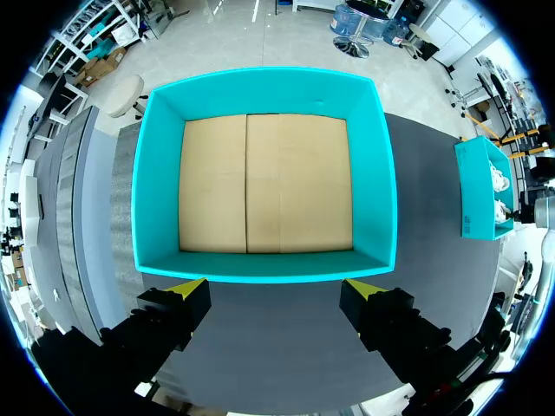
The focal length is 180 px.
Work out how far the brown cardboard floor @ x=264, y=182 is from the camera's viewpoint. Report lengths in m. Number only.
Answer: 0.342
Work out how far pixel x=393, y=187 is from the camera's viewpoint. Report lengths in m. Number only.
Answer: 0.209
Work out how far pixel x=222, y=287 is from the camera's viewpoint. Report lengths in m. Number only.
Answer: 0.345
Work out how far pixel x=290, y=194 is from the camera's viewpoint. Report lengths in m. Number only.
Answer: 0.343
